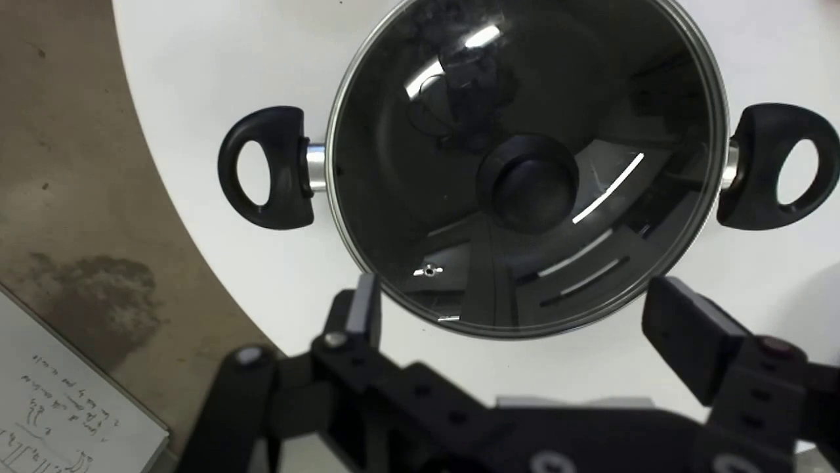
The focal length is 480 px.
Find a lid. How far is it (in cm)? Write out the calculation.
Pixel: (526, 136)
Edge pixels: (328, 168), (722, 168)
Apparent size = 722 - 328 = 394 px
Actual size ~ 24.9 cm
Depth = focal length * actual size / apparent size = 480 * 24.9 / 394 = 30.3 cm
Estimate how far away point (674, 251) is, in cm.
32.5
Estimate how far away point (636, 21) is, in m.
0.29
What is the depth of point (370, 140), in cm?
37.9
